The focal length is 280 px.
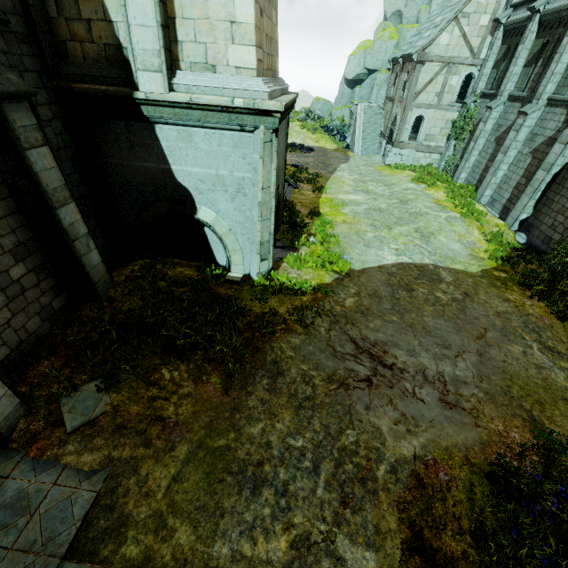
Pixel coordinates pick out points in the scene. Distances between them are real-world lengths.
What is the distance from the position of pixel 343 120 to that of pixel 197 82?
36214mm

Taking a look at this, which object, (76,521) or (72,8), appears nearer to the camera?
(76,521)

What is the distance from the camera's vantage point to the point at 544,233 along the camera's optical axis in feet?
42.7

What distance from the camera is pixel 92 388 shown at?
5754 mm

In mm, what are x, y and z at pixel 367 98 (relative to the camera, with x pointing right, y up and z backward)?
(10281, 22791, -34812)

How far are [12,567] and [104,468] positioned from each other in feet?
4.59

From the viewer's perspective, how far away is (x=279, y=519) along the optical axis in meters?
4.64

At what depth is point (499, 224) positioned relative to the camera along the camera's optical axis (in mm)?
14672

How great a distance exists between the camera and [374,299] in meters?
9.31

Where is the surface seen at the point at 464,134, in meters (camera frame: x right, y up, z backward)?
(13.37, 11.07, -21.03)

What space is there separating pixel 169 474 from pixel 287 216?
10.2 meters

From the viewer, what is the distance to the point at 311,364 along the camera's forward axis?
6.96 metres

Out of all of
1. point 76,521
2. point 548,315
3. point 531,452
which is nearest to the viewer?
point 76,521

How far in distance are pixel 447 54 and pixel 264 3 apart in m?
19.9

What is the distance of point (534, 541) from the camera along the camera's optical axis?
4449 mm

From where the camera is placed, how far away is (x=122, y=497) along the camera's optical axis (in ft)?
15.6

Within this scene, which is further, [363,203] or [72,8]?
[363,203]

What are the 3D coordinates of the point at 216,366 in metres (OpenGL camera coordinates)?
(-1.55, -1.92, -6.59)

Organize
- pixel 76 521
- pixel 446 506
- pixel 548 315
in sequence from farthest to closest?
pixel 548 315, pixel 446 506, pixel 76 521

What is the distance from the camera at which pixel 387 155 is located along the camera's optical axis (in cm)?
2370

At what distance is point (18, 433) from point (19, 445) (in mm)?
225

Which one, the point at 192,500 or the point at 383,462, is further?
the point at 383,462

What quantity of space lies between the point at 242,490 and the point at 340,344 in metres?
3.94
